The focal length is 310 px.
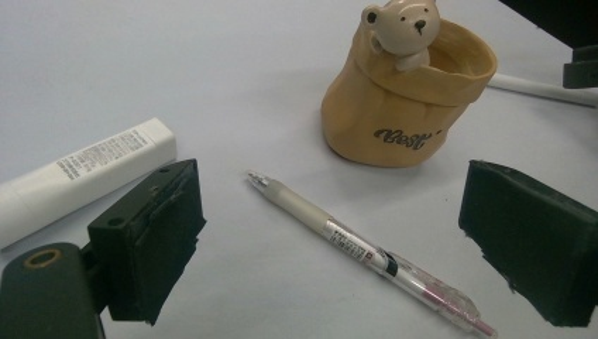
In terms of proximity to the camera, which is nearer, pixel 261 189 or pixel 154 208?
pixel 154 208

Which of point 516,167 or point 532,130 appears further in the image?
point 532,130

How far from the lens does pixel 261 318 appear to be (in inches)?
5.34

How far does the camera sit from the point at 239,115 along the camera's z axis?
0.213 m

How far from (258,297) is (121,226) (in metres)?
0.095

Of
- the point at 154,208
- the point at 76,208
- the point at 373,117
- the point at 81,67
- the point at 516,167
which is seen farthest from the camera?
the point at 516,167

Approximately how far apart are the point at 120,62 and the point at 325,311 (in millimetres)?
219

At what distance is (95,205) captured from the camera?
0.152m

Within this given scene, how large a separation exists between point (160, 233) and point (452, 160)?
0.215 m

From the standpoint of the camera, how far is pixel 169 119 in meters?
0.198

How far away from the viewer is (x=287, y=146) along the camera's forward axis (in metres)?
0.203

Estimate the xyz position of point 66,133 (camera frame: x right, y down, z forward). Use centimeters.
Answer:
(-13.4, -2.1, 17.6)

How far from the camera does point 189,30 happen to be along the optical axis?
267 millimetres

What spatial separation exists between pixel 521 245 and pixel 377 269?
0.087 m

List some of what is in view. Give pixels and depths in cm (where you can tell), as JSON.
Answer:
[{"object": "tan bag-shaped ceramic cup", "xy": [405, 99], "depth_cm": 16.0}, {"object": "clear-barrelled ballpoint pen", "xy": [367, 250]}]

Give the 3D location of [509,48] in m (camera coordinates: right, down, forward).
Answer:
(0.262, -0.150, 0.377)

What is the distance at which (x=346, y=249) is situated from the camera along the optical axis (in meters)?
0.160

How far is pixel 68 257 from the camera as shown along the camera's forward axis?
0.060m
